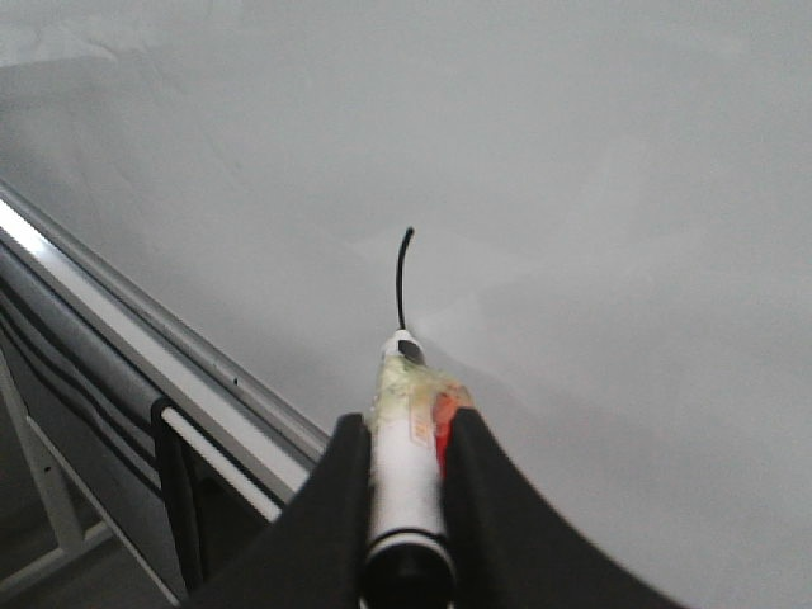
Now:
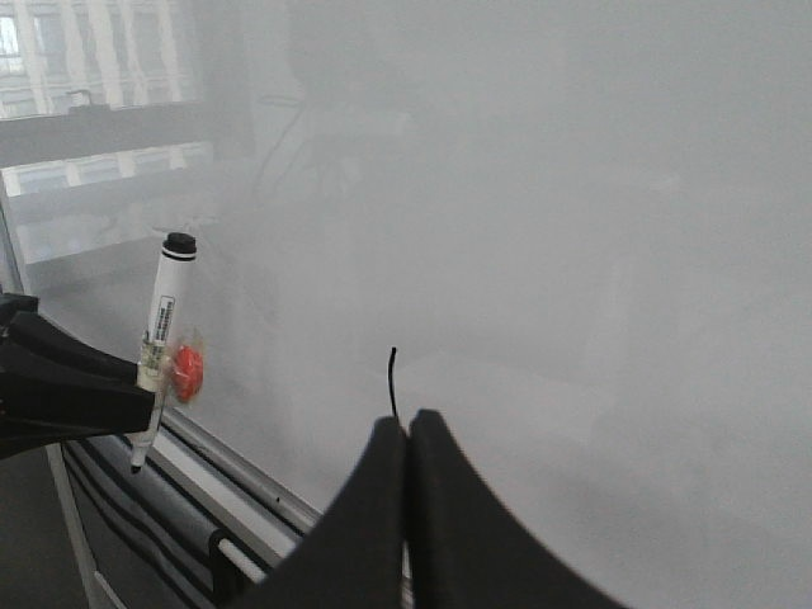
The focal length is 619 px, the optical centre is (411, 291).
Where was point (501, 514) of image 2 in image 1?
on the gripper
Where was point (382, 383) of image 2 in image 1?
[377, 272]
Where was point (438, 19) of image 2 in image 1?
out of view
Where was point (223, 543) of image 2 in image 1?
[168, 412]
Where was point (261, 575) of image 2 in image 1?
[213, 452]
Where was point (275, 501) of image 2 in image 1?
[232, 383]
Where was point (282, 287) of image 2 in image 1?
[257, 138]
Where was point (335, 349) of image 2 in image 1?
[321, 224]
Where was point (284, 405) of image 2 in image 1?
[249, 280]
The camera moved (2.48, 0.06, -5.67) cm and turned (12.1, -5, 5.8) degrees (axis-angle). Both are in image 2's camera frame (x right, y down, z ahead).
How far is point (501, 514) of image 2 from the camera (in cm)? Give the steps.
Match in image 1: it moves with the camera, so can't triangulate
Depth ≈ 8.0 cm
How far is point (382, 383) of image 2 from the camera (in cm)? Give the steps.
Match in image 1: (377, 272)
Lens distortion: small
Without the rotation = (377, 272) rotated by (-12.1, 5, -5.8) degrees = (436, 405)
Disparity in x = 436 - 382 = 54 px
Pixels from centre = 436 - 411 = 25 px
Depth = (focal length · move right - pixels from centre · move ahead) / disparity = (619 · 2.48 - 25 · (-5.67)) / 54 = (1535.12 - (-141.75)) / 54 = 1676.87 / 54 = 31.1 cm
